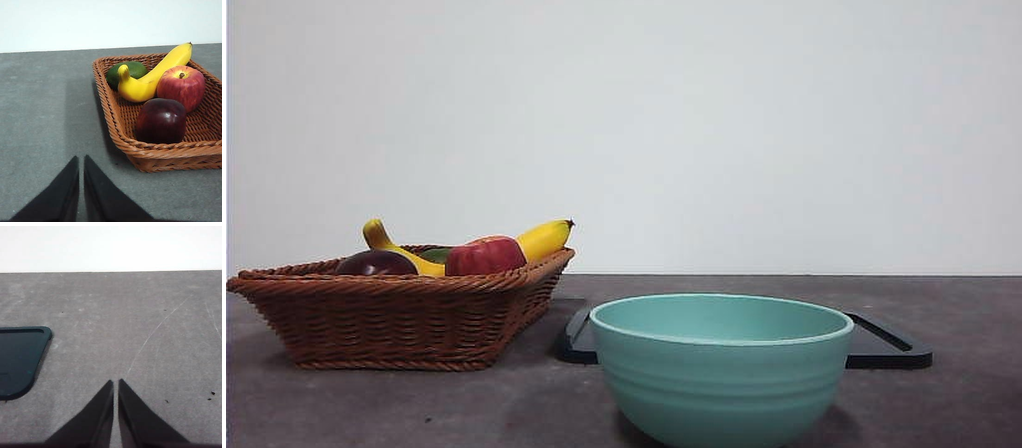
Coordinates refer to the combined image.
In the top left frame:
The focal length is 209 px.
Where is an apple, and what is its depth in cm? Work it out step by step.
Location: (180, 86)
Opposite edges: (163, 75), (202, 96)
Span in pixels = √((202 − 163)² + (96 − 75)²) = 44 px
True span ≈ 6.5 cm
Distance = focal length × true span ÷ span in pixels = 209 × 6.5 ÷ 44 = 30.9 cm
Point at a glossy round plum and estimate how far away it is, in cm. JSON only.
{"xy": [161, 120], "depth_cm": 25.5}
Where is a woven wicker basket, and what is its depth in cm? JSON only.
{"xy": [207, 147], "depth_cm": 21.0}
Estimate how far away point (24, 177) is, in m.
0.261
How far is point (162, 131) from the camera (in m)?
0.257
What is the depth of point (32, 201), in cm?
7.7
